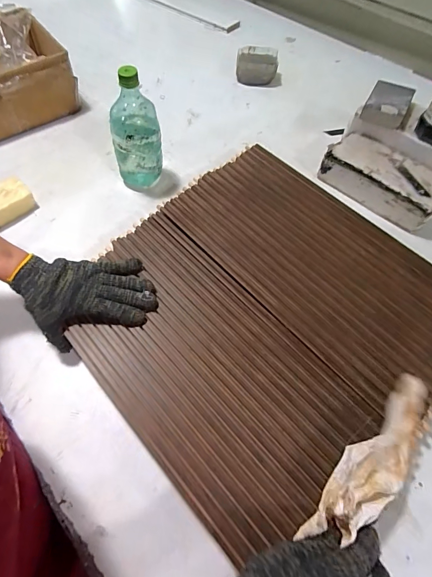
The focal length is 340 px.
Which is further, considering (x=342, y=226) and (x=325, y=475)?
(x=342, y=226)

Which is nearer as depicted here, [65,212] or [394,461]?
[394,461]

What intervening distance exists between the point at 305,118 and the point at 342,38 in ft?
1.309

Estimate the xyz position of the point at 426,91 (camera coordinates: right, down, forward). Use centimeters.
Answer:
(54.1, -51.4, 92.6)

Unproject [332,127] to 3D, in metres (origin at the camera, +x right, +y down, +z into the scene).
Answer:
(0.258, -0.366, 0.787)

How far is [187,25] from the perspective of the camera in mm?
1025

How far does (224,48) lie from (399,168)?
65.7cm

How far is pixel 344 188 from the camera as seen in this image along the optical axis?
0.682 metres

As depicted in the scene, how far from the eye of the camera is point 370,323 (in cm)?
49.0

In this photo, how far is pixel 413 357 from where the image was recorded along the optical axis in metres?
0.470

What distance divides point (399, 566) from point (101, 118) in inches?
35.60

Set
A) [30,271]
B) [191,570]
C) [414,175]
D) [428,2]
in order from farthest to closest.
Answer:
[428,2] > [414,175] > [30,271] > [191,570]

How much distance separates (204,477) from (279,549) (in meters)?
0.095

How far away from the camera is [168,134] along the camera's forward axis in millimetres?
733

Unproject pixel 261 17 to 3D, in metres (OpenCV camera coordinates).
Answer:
(0.138, -0.862, 1.067)

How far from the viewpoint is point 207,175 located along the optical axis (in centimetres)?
61.3

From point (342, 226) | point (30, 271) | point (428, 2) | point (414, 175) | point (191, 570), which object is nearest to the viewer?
point (191, 570)

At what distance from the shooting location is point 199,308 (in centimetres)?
47.8

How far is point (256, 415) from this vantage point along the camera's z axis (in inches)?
16.44

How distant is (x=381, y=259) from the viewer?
1.792 ft

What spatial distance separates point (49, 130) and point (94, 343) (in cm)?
56.6

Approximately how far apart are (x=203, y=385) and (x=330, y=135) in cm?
64.8
